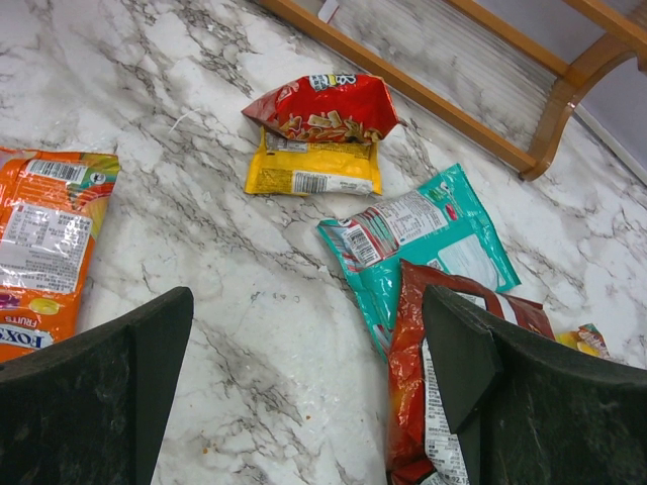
Which way to the dark-red packet at (425, 384) from the tool tip, left or right? -> right
Does the TCP fall short of the dark-red packet at (425, 384) after 0.05 m along its heading? -> no
